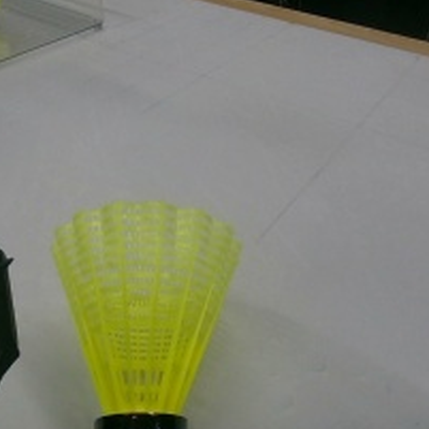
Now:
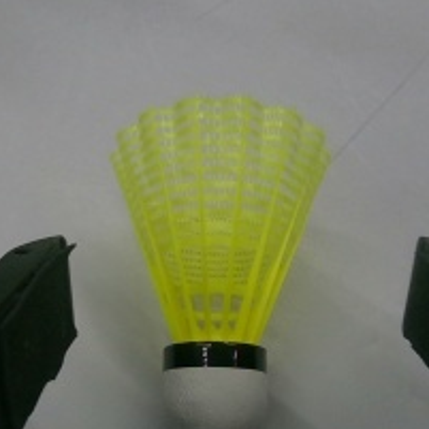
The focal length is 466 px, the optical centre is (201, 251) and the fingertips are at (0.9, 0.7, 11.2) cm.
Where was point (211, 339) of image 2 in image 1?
[136, 410]
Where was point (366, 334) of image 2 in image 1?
[283, 399]
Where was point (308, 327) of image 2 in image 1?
[232, 395]
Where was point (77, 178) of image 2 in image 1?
[26, 261]
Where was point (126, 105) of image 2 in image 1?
[77, 191]
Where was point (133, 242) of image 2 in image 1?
[71, 323]
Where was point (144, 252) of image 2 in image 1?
[78, 334]
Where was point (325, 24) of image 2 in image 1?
[255, 118]
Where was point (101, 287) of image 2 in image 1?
[45, 363]
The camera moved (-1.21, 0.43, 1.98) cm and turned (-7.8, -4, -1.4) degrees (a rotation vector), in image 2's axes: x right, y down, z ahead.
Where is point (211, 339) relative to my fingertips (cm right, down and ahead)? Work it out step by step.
In image 1: (136, 410)
Lens distortion: small
Corrected for the turn = (136, 410) rotated by (7.8, 4, 1.4) degrees = (168, 340)
Parallax in x = 168 − 211 = -43 px
Pixels from centre = 168 − 201 = -33 px
Depth = (focal length × move right − pixels from centre × move ahead) ÷ parallax = (466 × (-1.21) − (-33) × 1.98) ÷ (-43) = (-563.86 − (-65.34)) ÷ (-43) = -498.52 ÷ (-43) = 11.6 cm
Right of the camera = (x − centre x) × depth ÷ focal length = (211 − 201) × 11.6 ÷ 466 = 0.2 cm
Down from the camera = (y − centre y) × depth ÷ focal length = (339 − 251) × 11.6 ÷ 466 = 2.2 cm
From the fingertips = (right, down, depth) − fingertips = (0.2, 2.2, 11.6) − (0.9, 0.7, 11.2) = (-0.7, 1.5, 0.4) cm
Is that point where the fingertips would close? maybe
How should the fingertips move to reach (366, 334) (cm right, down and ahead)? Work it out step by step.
In image 1: (283, 399)
Lens distortion: small
Corrected for the turn = (283, 399) rotated by (7.8, 4, 1.4) degrees = (311, 336)
Parallax in x = 311 − 366 = -55 px
Pixels from centre = 311 − 201 = 110 px
Depth = (focal length × move right − pixels from centre × move ahead) ÷ parallax = (466 × (-1.21) − 110 × 1.98) ÷ (-55) = (-563.86 − 217.8) ÷ (-55) = -781.66 ÷ (-55) = 14.2 cm
Right of the camera = (x − centre x) × depth ÷ focal length = (366 − 201) × 14.2 ÷ 466 = 5.0 cm
Down from the camera = (y − centre y) × depth ÷ focal length = (334 − 251) × 14.2 ÷ 466 = 2.5 cm
From the fingertips = (right, down, depth) − fingertips = (5.0, 2.5, 14.2) − (0.9, 0.7, 11.2) = (4.1, 1.8, 3.0) cm
Is that point where the fingertips would close? no
